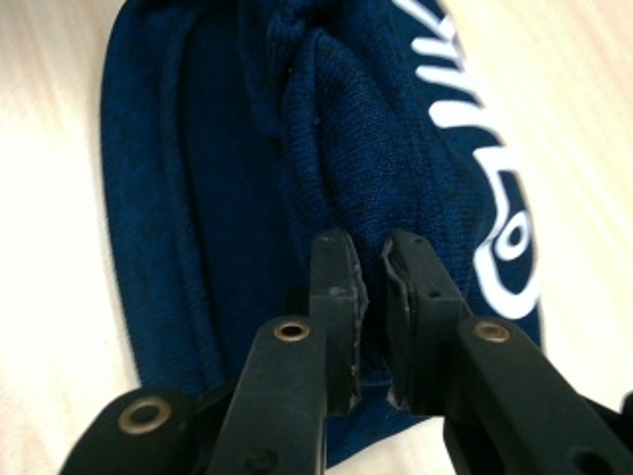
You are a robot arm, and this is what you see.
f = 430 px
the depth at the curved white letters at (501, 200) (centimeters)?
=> Somewhere near 13.4cm.
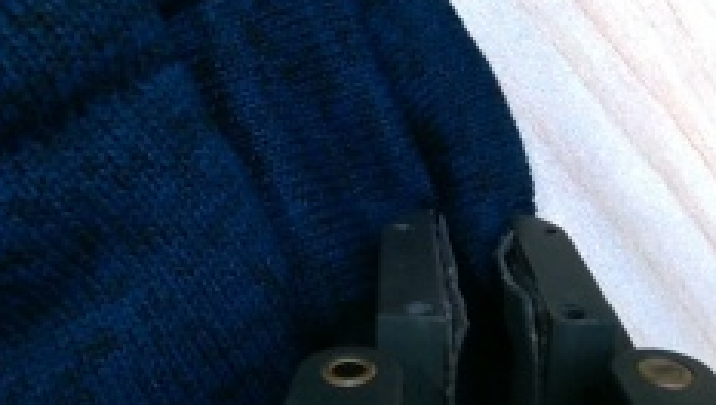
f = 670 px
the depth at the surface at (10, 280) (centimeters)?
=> Somewhere near 8.5cm.
